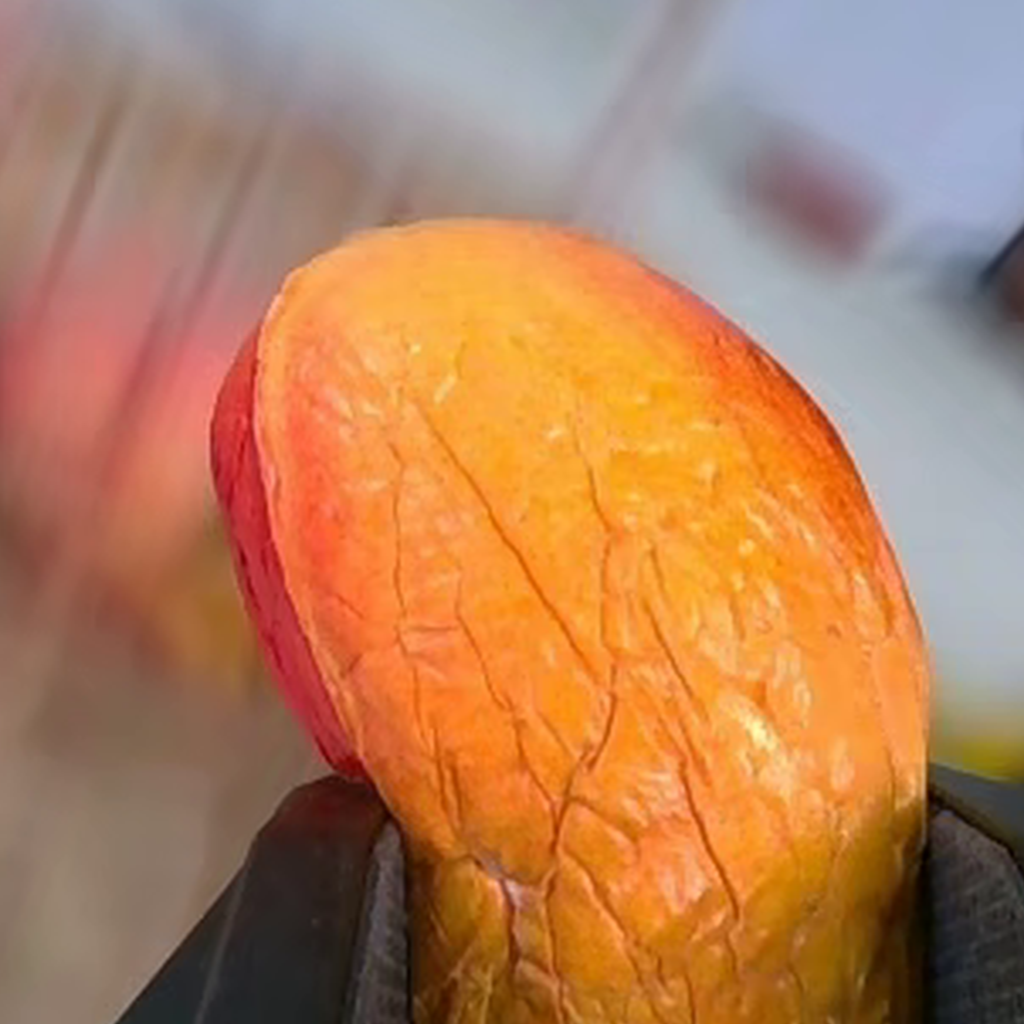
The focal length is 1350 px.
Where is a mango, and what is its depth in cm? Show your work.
Location: (615, 842)
Opposite edges: (414, 935), (928, 810)
Span in pixels = sqrt((928 - 414)**2 + (935 - 810)**2) = 529 px
Physical span ~ 3.3 cm
Distance = focal length * physical span / span in pixels = 1350 * 3.3 / 529 = 8.4 cm
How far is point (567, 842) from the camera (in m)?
0.078
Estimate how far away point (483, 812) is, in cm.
7.9
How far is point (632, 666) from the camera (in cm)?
8.0
